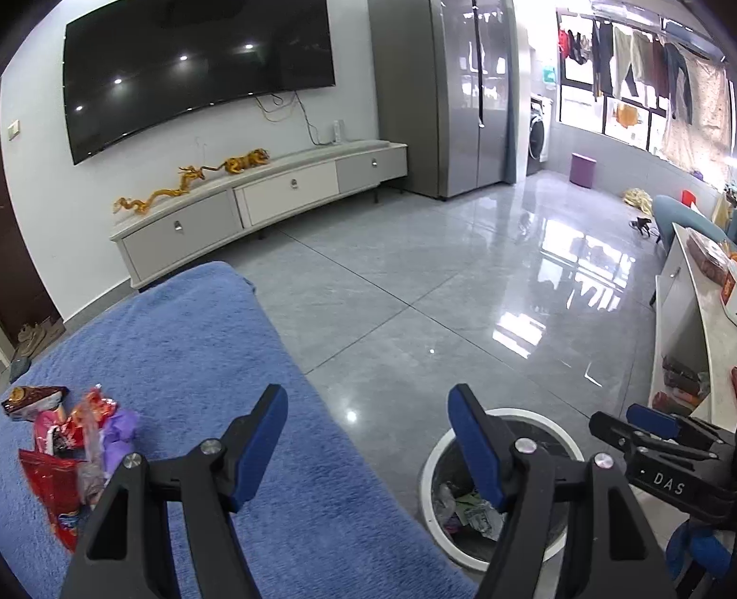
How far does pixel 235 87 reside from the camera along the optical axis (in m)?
1.124

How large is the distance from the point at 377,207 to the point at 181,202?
1.186 m

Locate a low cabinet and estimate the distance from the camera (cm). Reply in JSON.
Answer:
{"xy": [258, 204], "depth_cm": 135.6}

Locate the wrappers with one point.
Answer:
[68, 442]

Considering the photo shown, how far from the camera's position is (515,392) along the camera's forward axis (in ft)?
2.294

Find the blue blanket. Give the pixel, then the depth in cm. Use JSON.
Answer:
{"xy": [192, 342], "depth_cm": 25.1}

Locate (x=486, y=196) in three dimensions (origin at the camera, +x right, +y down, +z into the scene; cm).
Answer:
(89.5, -78.7, 199.9)

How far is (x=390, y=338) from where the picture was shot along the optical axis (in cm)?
90.2

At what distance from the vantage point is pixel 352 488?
146 mm

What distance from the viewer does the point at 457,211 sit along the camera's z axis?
173.2cm

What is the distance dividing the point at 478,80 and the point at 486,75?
0.133 meters

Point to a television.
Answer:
[197,66]

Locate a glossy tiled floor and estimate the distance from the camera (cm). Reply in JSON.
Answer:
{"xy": [444, 285], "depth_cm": 110.7}

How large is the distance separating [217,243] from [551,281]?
1.569 metres

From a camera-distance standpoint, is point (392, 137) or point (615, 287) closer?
point (615, 287)

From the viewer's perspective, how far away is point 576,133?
244.6cm

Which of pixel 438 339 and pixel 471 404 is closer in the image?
pixel 471 404

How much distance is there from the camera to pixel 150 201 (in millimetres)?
1075

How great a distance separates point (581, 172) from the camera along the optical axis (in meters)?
2.452

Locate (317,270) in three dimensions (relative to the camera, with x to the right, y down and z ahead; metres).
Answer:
(-0.221, -0.126, 1.252)

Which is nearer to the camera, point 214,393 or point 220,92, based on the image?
point 214,393

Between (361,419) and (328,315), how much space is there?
0.425 m
